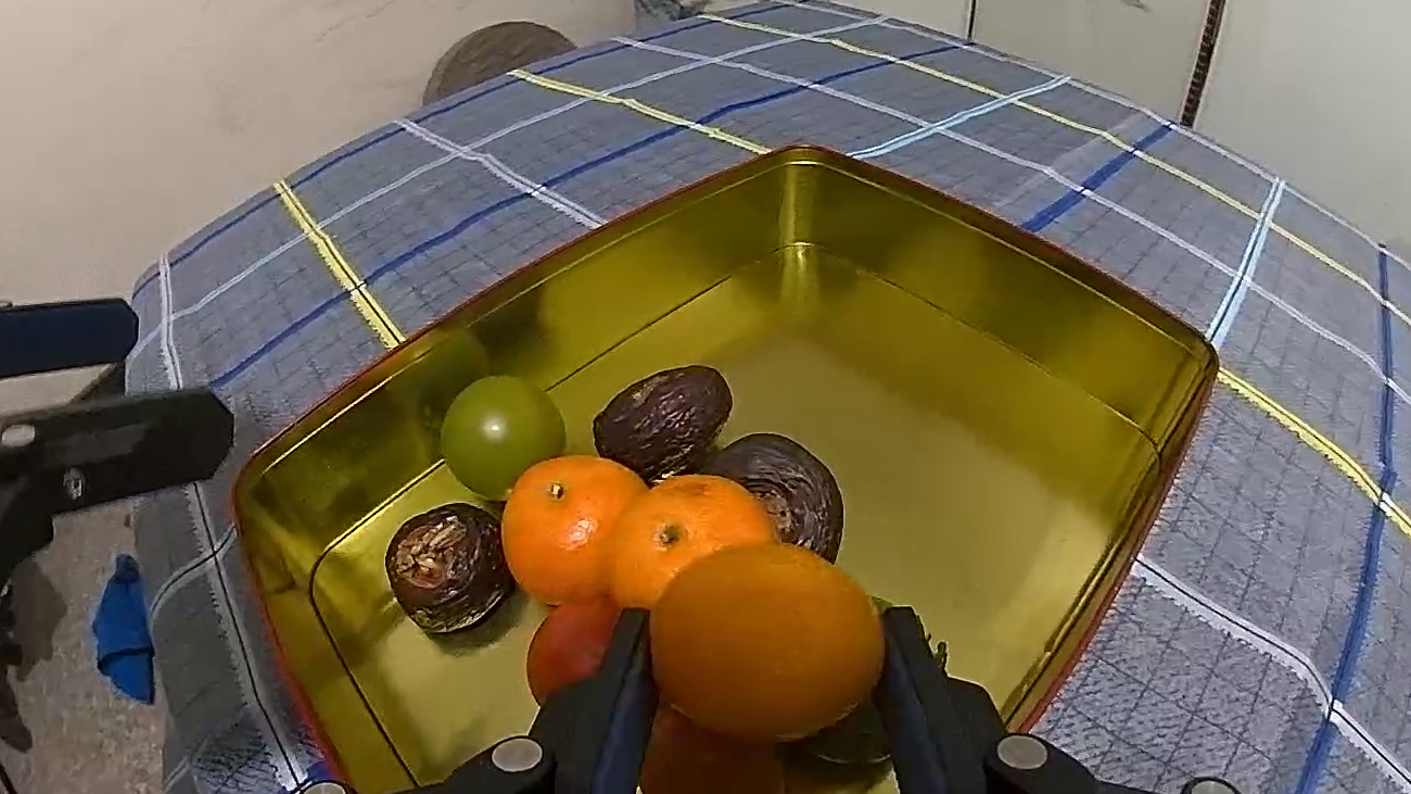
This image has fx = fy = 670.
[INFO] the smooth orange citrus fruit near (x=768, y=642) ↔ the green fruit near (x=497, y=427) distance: 11.0cm
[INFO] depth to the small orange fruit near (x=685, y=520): 13.4cm
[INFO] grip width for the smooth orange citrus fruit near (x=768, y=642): 3.7cm
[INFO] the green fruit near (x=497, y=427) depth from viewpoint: 17.1cm
